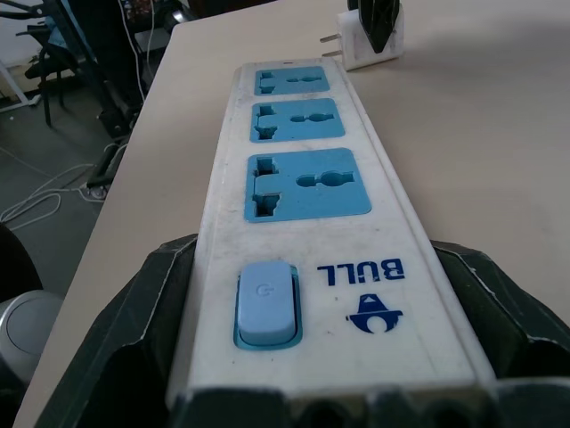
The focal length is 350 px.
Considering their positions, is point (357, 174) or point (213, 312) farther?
point (357, 174)

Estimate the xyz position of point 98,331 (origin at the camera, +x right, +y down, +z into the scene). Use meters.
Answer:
(-0.031, 0.020, 0.060)

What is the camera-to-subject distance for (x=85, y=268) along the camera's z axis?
160mm

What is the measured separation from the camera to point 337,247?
0.077 metres

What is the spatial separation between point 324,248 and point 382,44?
0.731ft

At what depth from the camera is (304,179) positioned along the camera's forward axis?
101 millimetres

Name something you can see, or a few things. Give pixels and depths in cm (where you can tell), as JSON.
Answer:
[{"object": "floor", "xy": [53, 134]}, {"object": "charger", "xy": [355, 51], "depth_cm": 25.5}]

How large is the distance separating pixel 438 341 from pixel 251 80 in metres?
0.139

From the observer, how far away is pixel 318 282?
0.071 meters

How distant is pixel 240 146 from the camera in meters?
0.115

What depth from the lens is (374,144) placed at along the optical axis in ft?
0.365

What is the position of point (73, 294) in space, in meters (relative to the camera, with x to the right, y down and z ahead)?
(-0.091, 0.035, 0.152)

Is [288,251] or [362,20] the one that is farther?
[362,20]

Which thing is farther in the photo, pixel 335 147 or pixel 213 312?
pixel 335 147

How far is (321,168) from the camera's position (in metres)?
0.102

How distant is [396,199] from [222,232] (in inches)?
1.76

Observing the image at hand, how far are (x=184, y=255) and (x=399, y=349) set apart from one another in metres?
0.048

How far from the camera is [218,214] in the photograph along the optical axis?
0.293 feet
